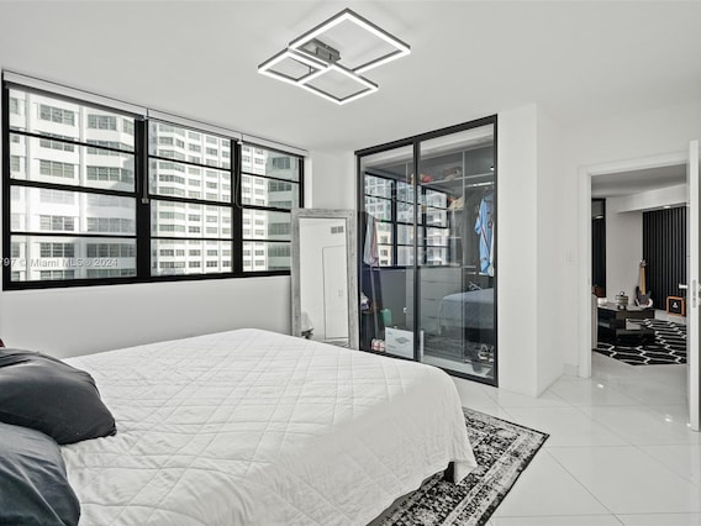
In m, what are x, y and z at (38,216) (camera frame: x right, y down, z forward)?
(-2.51, -0.37, 3.18)

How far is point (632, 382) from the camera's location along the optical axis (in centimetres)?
393

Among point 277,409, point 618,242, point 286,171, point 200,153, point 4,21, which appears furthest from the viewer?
point 618,242

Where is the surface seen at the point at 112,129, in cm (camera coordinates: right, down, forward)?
(-213, -120, 355)

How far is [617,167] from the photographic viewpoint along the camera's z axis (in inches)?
153

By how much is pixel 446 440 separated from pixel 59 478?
169 centimetres

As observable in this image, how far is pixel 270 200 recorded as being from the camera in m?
4.78

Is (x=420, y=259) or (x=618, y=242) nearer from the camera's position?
(x=420, y=259)

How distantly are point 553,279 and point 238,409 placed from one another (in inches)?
137

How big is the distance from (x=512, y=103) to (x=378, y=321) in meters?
2.92

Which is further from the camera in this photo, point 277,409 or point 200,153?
point 200,153

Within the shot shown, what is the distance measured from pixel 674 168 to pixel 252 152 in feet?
19.2

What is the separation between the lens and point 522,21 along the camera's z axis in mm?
2293

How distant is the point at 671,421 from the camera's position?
300 cm

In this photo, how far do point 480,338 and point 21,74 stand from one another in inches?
178

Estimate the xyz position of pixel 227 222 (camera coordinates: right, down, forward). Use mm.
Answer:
(-1361, -446, 4365)

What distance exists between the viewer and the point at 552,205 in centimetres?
394

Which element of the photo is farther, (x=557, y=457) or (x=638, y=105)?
(x=638, y=105)

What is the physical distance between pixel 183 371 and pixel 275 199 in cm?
294

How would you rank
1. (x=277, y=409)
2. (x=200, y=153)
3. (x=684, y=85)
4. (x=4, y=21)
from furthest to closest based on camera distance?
(x=200, y=153), (x=684, y=85), (x=4, y=21), (x=277, y=409)

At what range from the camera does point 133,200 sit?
12.0ft

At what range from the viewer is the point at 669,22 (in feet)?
7.55

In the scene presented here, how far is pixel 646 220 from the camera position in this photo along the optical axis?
8685 mm
